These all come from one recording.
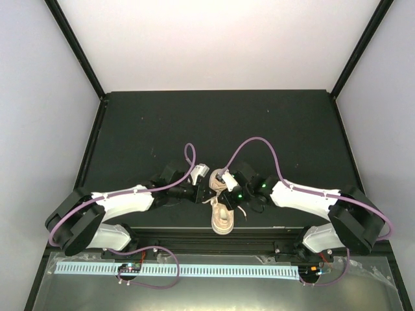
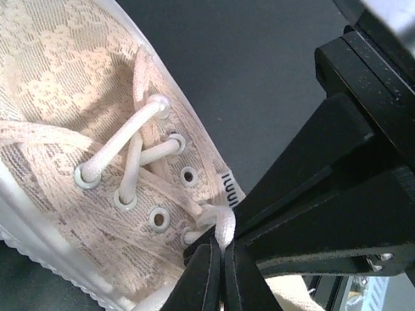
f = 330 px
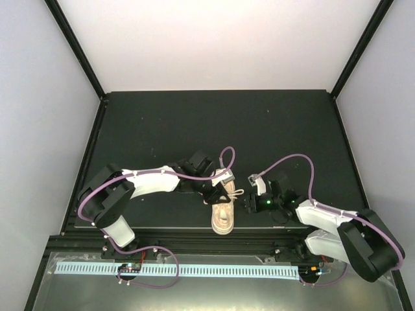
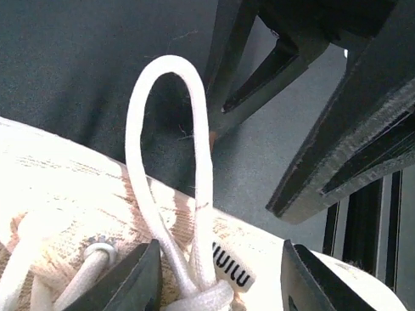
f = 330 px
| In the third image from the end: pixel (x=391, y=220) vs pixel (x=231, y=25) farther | Pixel (x=231, y=25) |
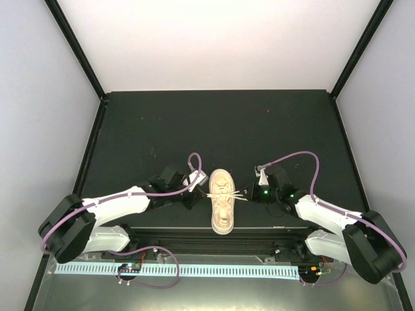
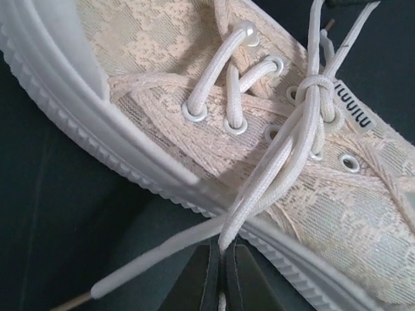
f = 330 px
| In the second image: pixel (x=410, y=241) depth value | 79 millimeters |
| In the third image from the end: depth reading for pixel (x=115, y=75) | 159 millimeters |
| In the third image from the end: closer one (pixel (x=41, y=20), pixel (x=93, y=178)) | Pixel (x=93, y=178) |
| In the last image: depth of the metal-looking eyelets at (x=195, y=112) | 115 millimeters |
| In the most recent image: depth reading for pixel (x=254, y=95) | 128 millimeters |
